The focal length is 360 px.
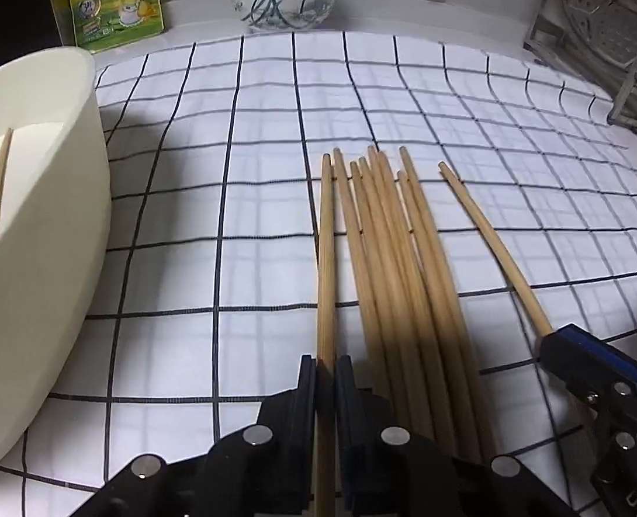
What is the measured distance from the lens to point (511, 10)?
1.305ft

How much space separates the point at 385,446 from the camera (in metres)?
0.07

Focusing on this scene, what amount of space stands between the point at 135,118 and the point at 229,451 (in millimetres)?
257

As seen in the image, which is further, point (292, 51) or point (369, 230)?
point (292, 51)

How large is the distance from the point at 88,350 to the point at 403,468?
0.14 metres

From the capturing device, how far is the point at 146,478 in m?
0.06

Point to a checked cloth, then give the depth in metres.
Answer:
[221,270], 0.160 metres

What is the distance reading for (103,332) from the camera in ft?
0.45

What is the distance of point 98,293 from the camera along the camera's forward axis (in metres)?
0.15

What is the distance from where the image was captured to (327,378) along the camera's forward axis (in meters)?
0.12

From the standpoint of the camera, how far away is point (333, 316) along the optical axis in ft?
0.48

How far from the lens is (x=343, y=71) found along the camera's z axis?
28.2cm

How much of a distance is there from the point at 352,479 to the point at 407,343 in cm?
8.0

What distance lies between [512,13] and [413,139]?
1.389 feet

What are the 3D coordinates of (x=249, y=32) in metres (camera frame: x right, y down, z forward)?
(-0.080, -0.262, 0.349)

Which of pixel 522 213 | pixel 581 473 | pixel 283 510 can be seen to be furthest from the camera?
pixel 522 213

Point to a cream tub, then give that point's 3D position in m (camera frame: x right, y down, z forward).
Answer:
(34, 259), at (-0.089, -0.001, 0.087)

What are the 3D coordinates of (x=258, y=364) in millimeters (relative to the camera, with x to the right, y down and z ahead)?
(-24, 42, 136)

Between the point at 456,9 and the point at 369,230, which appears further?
the point at 456,9
